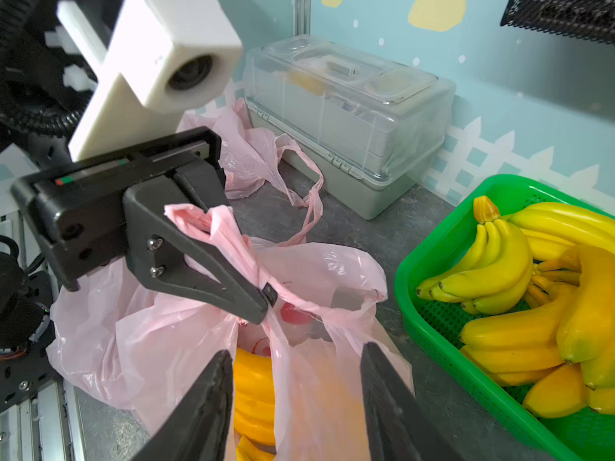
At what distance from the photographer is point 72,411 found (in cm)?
32.1

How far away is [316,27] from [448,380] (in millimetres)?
795

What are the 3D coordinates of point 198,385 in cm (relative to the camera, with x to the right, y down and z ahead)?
(-3.2, 4.2, 7.6)

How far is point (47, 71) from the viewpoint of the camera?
0.12 metres

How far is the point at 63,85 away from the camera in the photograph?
0.13m

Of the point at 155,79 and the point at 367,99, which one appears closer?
the point at 155,79

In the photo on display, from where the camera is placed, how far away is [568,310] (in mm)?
308

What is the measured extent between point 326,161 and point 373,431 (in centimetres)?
46.7

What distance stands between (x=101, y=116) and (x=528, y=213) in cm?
56.1

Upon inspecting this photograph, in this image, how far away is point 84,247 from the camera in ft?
0.37

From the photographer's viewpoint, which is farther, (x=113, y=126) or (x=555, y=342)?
(x=555, y=342)

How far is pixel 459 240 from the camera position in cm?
46.0

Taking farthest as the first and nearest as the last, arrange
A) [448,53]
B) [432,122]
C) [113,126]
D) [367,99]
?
1. [448,53]
2. [432,122]
3. [367,99]
4. [113,126]

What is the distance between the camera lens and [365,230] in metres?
0.53

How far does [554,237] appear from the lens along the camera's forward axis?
42.7 cm

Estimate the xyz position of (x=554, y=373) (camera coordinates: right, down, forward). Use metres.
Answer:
(0.285, 0.155, 0.325)

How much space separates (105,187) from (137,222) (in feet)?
0.06

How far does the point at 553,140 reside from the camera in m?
0.45

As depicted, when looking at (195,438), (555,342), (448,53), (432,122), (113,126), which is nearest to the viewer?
(195,438)

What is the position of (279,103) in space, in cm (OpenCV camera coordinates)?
(-6.3, -25.7, 55.5)

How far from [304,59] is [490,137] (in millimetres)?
391

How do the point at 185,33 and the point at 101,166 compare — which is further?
the point at 101,166

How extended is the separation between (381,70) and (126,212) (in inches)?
20.01
